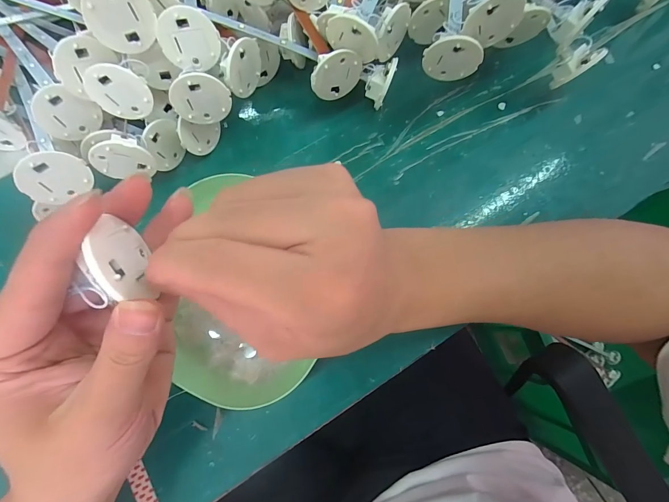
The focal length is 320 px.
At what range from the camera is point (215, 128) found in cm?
26.0

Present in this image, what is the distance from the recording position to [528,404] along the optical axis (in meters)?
0.729

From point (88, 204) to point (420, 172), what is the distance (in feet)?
0.726

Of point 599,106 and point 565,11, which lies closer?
point 565,11

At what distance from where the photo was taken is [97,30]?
0.193 meters

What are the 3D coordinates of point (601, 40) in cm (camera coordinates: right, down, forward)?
(24.8, -19.6, 29.2)

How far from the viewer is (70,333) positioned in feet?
0.443

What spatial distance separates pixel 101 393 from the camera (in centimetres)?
11.7

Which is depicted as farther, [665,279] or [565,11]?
[565,11]

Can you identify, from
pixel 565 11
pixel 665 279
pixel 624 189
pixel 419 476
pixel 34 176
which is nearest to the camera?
pixel 665 279

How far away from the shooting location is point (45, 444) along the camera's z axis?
115 millimetres

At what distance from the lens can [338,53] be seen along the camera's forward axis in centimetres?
21.6

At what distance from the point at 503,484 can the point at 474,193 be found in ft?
1.057

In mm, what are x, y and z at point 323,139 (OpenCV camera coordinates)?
(-9, -95, 268)

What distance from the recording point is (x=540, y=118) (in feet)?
0.888

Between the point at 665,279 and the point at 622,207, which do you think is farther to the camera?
the point at 622,207

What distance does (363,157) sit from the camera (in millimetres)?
263

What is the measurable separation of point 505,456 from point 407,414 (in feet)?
0.389

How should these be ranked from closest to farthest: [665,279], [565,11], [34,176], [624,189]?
[665,279]
[34,176]
[565,11]
[624,189]

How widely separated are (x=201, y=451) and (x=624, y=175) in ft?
1.251

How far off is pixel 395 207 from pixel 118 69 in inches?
8.24

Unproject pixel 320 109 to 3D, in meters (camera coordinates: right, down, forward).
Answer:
(-0.013, -0.123, 0.273)

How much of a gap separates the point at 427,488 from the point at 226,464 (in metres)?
0.244
